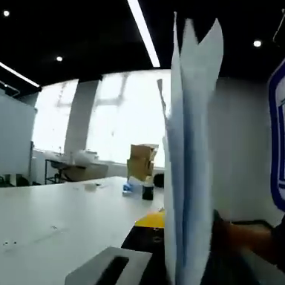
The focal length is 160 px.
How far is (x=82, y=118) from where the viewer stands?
3069 millimetres

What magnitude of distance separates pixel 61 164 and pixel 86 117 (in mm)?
1057

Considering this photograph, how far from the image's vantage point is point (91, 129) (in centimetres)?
297.0

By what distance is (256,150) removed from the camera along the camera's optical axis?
6.718 feet

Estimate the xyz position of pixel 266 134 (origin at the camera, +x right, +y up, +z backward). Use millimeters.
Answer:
(2039, 122, -2016)

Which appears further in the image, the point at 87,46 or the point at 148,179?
the point at 87,46

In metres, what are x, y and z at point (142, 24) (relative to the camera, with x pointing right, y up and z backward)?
(-0.071, 1.403, -1.501)

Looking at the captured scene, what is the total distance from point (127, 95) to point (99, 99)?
2.077 ft

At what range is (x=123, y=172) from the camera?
8.559 feet

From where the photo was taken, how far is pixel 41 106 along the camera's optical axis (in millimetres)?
3632

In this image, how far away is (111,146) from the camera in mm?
2787

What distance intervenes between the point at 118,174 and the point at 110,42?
2.288 m

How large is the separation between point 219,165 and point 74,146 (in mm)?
2732

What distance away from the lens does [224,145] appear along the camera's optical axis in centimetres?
223.1

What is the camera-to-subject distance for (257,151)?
204.0cm

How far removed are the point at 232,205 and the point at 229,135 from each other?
1167 mm

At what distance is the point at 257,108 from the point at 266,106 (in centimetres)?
20.1

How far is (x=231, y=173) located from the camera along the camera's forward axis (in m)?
2.142

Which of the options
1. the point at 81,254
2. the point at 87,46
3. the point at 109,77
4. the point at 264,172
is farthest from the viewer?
the point at 109,77

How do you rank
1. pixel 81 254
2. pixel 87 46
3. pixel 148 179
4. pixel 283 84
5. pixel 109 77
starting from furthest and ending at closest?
pixel 109 77 → pixel 87 46 → pixel 283 84 → pixel 148 179 → pixel 81 254

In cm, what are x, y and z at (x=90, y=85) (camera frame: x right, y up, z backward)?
(-120.0, 121.9, -317.5)

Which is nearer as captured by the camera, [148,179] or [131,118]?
[148,179]

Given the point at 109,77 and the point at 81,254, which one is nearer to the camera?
the point at 81,254
